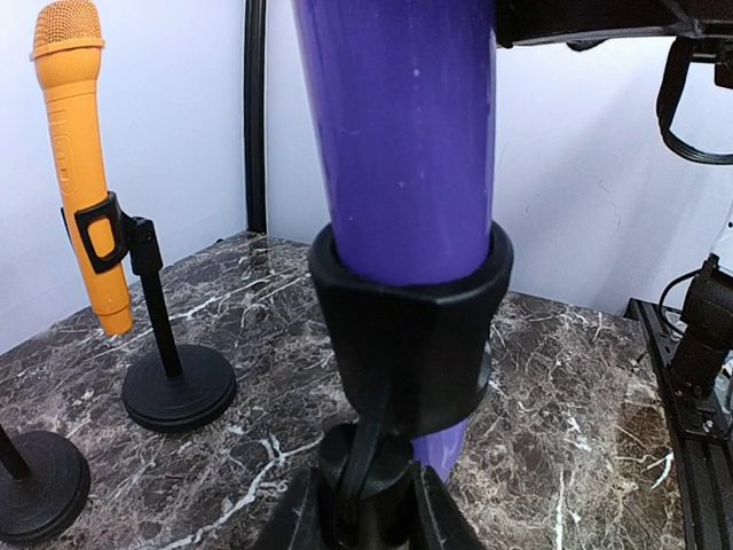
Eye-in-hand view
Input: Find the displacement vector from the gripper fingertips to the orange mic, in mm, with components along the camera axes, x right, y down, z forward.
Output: (-167, -185, 61)
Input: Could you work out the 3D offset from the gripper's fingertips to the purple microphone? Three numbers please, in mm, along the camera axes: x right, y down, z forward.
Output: (4, -84, -40)
